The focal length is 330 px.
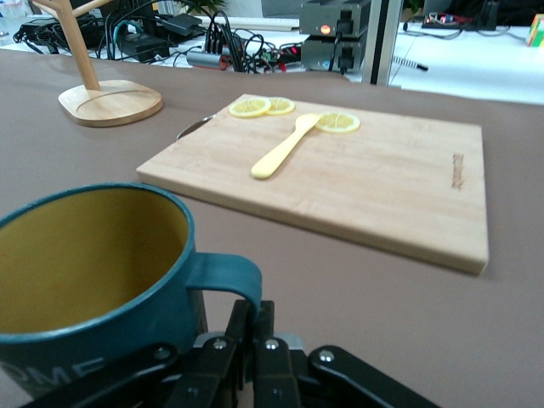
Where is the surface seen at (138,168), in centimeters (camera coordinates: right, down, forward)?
(-14.3, -4.1, 34.7)

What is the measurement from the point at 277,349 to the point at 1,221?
0.116m

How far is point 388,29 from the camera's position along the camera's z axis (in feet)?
1.550

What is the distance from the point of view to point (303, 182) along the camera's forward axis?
1.036ft

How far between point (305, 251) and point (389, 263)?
0.066 metres

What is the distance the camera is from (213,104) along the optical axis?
0.529 m

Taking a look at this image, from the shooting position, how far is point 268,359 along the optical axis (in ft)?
0.366

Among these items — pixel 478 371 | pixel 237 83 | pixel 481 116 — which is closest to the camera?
pixel 478 371

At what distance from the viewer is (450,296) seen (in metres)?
0.228

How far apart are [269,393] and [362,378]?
31mm

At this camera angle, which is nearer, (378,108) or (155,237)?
(155,237)

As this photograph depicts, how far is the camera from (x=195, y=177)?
1.079 ft

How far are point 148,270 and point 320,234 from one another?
0.154 metres

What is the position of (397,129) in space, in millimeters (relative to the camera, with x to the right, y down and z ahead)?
(149, -95, 399)

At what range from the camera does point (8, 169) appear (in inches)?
15.25

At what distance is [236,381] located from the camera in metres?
0.124

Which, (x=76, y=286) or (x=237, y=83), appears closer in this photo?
(x=76, y=286)

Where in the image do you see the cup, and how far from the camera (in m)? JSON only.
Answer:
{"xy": [93, 255], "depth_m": 0.154}
